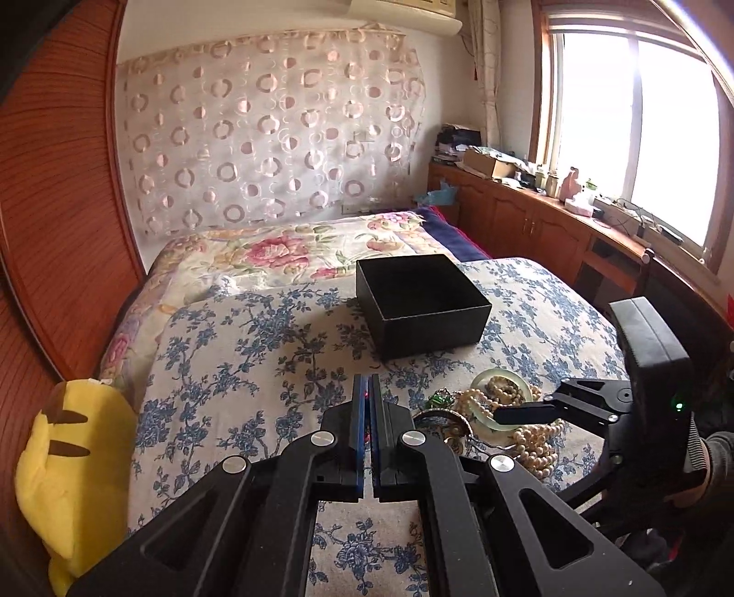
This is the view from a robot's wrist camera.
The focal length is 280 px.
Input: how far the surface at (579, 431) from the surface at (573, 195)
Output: 1473 mm
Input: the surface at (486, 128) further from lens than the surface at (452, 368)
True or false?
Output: true
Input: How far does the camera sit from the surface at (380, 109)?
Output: 1709 mm
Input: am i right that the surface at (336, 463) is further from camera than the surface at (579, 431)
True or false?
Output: false
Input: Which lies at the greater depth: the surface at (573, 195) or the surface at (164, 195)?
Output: the surface at (164, 195)
